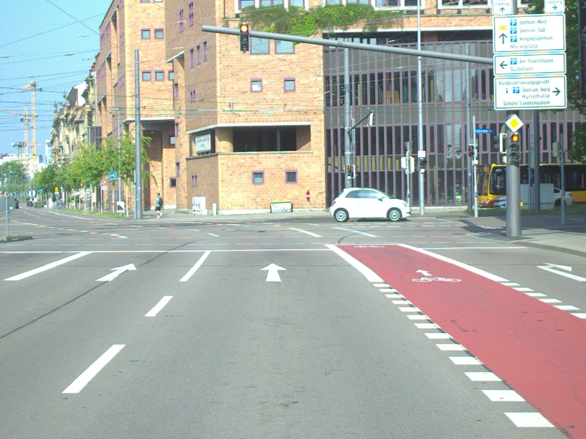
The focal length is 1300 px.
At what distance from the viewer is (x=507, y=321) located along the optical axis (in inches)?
602

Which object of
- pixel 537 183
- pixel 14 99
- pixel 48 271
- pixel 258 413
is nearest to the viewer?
pixel 258 413

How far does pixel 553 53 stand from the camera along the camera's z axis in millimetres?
40163

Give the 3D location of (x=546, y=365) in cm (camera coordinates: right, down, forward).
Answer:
(223, 128, 1147)

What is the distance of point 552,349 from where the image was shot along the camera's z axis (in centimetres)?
1268

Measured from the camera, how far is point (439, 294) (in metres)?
18.9

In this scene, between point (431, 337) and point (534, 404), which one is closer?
point (534, 404)

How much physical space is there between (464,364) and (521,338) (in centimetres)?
213

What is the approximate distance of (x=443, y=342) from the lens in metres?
13.3

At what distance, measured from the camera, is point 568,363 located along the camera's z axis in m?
11.6

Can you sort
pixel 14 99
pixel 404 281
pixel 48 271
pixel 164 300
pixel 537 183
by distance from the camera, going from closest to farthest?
pixel 164 300, pixel 404 281, pixel 48 271, pixel 14 99, pixel 537 183

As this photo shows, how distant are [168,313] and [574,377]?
6.66 m

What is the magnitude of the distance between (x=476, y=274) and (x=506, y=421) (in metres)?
14.4

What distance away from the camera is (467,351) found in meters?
12.5

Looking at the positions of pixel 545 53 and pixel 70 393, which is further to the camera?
pixel 545 53

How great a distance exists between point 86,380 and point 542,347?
184 inches

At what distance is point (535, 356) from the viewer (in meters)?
12.0

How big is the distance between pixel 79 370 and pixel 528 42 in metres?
31.5

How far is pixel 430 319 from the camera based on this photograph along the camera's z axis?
15.5 m

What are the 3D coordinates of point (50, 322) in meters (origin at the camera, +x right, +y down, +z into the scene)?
(-2.78, 1.16, 14.97)

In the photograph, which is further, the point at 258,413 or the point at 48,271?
the point at 48,271

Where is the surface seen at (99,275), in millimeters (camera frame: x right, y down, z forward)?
(-3365, 975, 22736)

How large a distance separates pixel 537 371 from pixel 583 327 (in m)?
3.56
